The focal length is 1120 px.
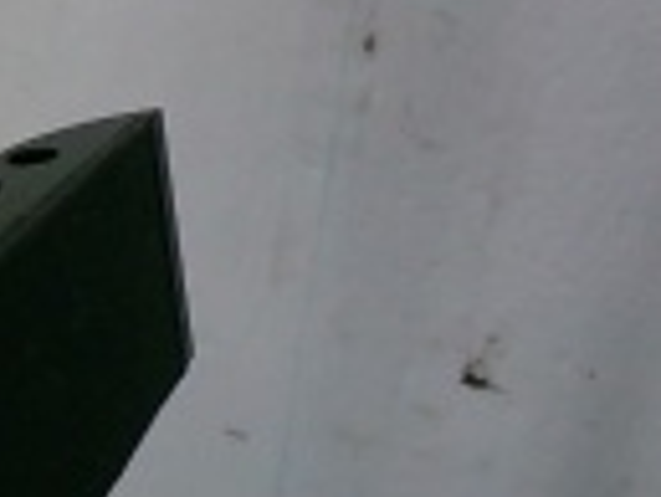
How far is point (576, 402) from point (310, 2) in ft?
0.34

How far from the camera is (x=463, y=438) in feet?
0.82

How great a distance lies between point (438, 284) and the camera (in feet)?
0.80

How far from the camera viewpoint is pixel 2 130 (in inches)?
10.77

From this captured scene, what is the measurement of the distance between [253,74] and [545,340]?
0.09 metres

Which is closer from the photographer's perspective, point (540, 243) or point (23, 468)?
point (23, 468)

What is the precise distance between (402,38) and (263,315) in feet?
0.23

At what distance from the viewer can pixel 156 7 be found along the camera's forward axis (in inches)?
10.05

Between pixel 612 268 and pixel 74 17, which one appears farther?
pixel 74 17

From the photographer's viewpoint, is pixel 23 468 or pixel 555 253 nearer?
pixel 23 468

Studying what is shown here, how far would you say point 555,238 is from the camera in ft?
0.77

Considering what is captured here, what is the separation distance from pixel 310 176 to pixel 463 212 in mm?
35

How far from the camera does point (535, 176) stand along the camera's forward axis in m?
0.23

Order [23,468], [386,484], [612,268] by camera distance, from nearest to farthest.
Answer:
[23,468]
[612,268]
[386,484]

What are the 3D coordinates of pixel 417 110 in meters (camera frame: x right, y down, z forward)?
(0.019, -0.030, 0.239)

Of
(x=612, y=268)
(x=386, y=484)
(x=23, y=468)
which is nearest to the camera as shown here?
(x=23, y=468)

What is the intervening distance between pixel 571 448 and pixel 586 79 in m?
0.08

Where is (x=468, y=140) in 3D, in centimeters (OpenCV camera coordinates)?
(3.0, -2.3, 23.7)

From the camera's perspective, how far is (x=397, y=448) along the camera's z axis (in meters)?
0.26

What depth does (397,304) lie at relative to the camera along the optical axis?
249 millimetres

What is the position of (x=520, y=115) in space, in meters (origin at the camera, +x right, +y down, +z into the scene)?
(0.040, -0.028, 0.232)

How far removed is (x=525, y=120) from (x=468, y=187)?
1.9 cm

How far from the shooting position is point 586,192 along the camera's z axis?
0.23 meters
